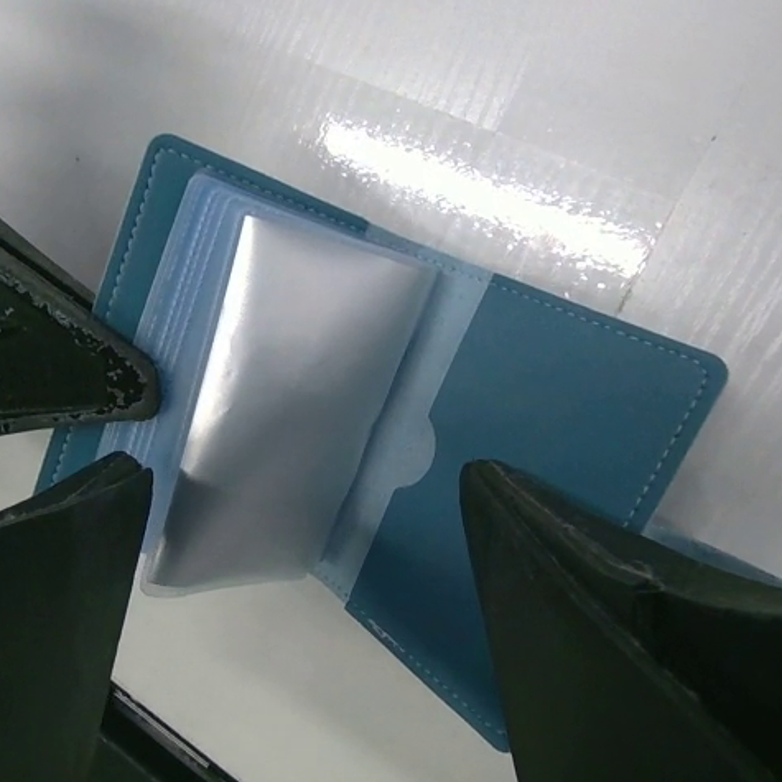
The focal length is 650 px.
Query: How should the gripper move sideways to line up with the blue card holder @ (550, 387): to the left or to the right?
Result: right
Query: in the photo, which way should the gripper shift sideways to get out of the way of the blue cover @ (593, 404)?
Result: left
